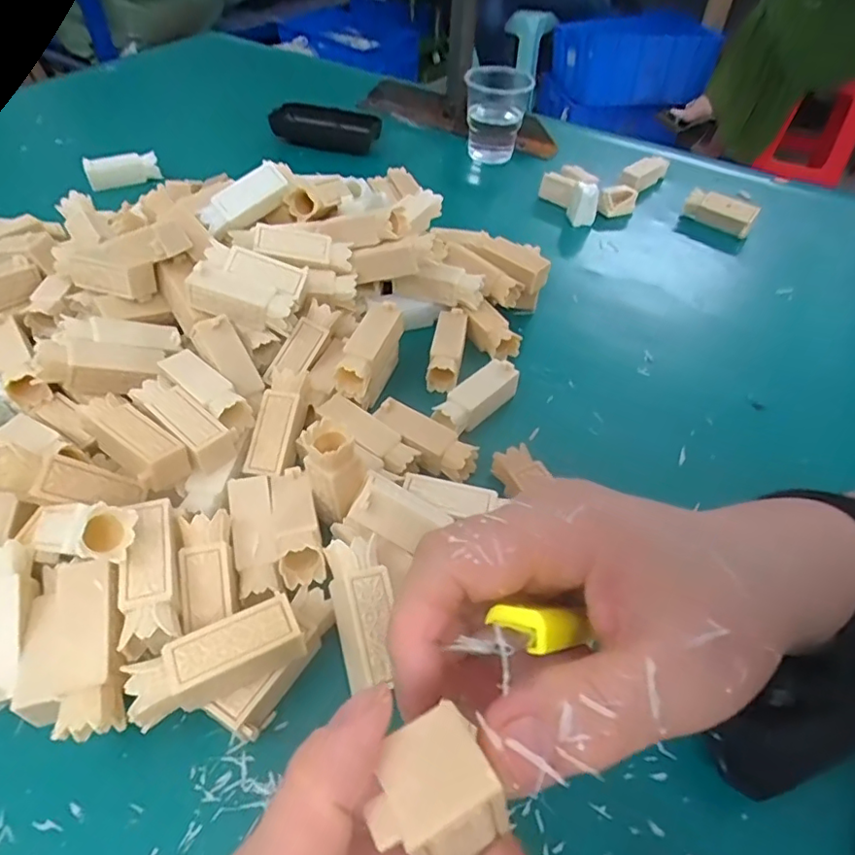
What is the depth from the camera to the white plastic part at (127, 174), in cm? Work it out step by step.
Edges: (85, 175), (158, 164)
True span across the view ≈ 6.6 cm
Span in the image = √((158 - 85)² + (175 - 164)²) = 74 px
Focal length ≈ 560 px
Depth = focal length · true span / span in the image = 560 · 6.6 / 74 = 49.9 cm
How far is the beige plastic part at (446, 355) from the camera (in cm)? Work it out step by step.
Edges: (454, 308), (439, 393)
True span across the view ≈ 5.6 cm
Span in the image = √((454 - 439)² + (393 - 308)²) = 86 px
Depth = focal length · true span / span in the image = 560 · 5.6 / 86 = 36.5 cm
